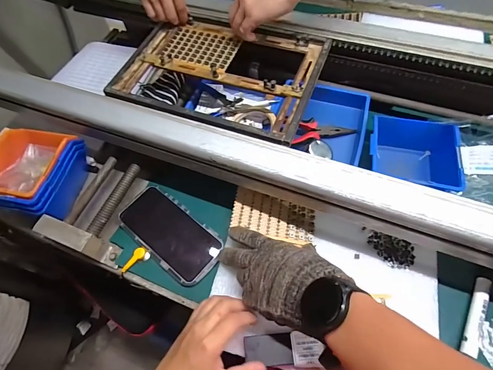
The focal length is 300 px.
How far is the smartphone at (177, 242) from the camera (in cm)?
43.7
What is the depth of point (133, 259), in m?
0.419
